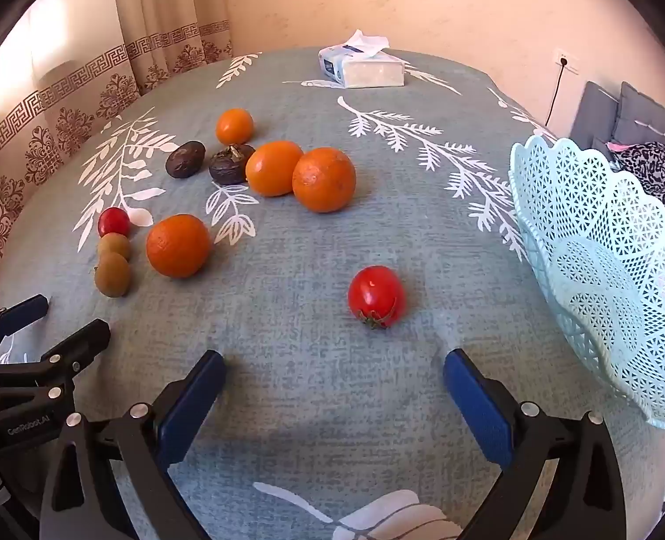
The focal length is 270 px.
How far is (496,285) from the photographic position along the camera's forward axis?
0.131 m

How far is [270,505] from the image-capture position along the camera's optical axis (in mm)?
74

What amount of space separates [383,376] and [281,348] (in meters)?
0.046

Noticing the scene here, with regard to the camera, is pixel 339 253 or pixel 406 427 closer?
pixel 406 427

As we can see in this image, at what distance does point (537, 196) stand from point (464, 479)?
18.0cm

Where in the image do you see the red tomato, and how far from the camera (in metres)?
(375, 296), 0.109 metres

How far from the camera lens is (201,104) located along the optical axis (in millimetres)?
318

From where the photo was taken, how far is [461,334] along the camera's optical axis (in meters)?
0.116

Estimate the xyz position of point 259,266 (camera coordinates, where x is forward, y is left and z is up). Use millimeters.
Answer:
(144, 39, 2)

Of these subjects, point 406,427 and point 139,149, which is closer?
point 406,427

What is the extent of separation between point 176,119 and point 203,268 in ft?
0.972

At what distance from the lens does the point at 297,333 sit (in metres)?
0.119

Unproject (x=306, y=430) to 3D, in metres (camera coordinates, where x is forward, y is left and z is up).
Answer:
(0.093, 0.010, -0.063)

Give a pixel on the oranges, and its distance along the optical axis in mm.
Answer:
[324,179], 145 mm

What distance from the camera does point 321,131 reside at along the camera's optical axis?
0.766 feet

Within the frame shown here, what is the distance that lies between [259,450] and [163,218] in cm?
17.3

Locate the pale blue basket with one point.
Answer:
[599,271]

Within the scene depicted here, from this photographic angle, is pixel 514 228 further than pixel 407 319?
Yes

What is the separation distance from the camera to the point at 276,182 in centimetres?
16.5

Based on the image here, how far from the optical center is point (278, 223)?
16.4cm
